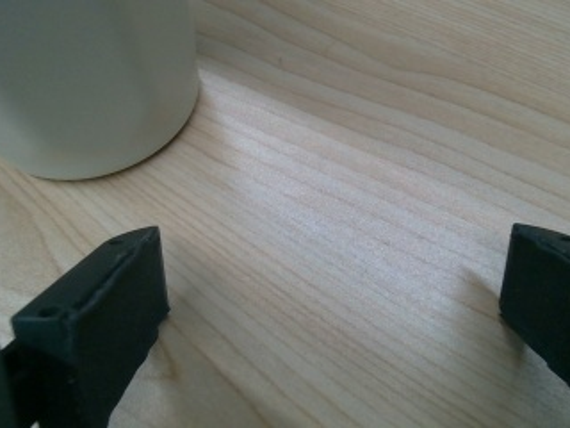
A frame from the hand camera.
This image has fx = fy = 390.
(1) The point at (88, 236) — depth?
A: 0.22 meters
B: 0.11 meters
Solution: B
(2) The point at (481, 202) is how far from the point at (122, 357)?
A: 0.16 meters
B: 0.10 meters
C: 0.25 meters
D: 0.06 meters
Solution: B
(3) Estimate the camera's range to the point at (392, 366).
A: 0.07 meters
B: 0.09 meters
Solution: B
(4) In this image, is the point at (481, 202) over 0.06 meters away from the camera?
A: Yes
B: No
Solution: A
(5) I want to know how far the point at (16, 186) is from the camera.
A: 0.12 meters
B: 0.26 meters
Solution: A
(6) How far from the camera would you say the point at (503, 346) is?
A: 0.06 meters
B: 0.09 meters
Solution: B
